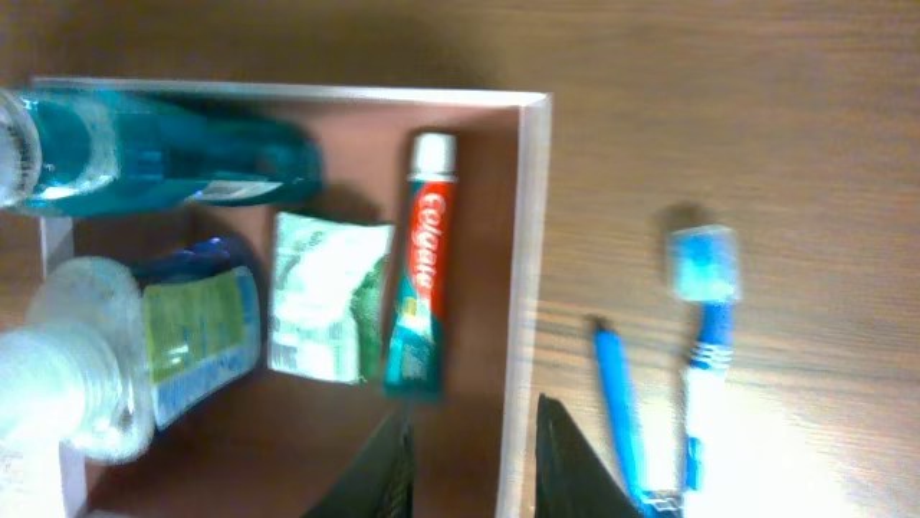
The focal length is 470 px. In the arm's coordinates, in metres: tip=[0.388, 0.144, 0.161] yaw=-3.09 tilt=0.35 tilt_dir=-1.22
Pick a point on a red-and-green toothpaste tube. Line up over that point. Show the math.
Red-and-green toothpaste tube: pixel (417, 343)
Where the gripper would land: (489, 292)
Gap right in the picture ≈ -0.037 m
Gap up in the picture ≈ -0.025 m
Picture right, in the arm's axes = (cos(yaw), sin(yaw)) = (cos(-3.09), sin(-3.09)) = (-0.999, -0.052)
Picture up, in the arm's axes = (-sin(yaw), cos(yaw)) = (0.052, -0.999)
Move = gap right * picture right + gap up * picture up = -0.037 * (-0.999, -0.052) + (-0.025) * (0.052, -0.999) = (0.036, 0.027) m
Target = tip + move = (0.388, 0.144) + (0.036, 0.027) = (0.424, 0.171) m
Length of the move = sqrt(0.036^2 + 0.027^2) = 0.045 m
Lined up before the move (within 0.02 m)? 0.045 >= 0.02, so no
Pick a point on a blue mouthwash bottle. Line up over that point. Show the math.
Blue mouthwash bottle: pixel (107, 151)
Where the gripper would land: (489, 292)
Gap right in the picture ≈ -0.102 m
Gap up in the picture ≈ 0.060 m
Picture right, in the arm's axes = (cos(yaw), sin(yaw)) = (cos(-3.09), sin(-3.09)) = (-0.999, -0.052)
Picture up, in the arm's axes = (-sin(yaw), cos(yaw)) = (0.052, -0.999)
Move = gap right * picture right + gap up * picture up = -0.102 * (-0.999, -0.052) + 0.060 * (0.052, -0.999) = (0.105, -0.055) m
Target = tip + move = (0.388, 0.144) + (0.105, -0.055) = (0.493, 0.089) m
Length of the move = sqrt(0.105^2 + (-0.055)^2) = 0.119 m
Lined up before the move (within 0.02 m)? 0.119 >= 0.02, so no
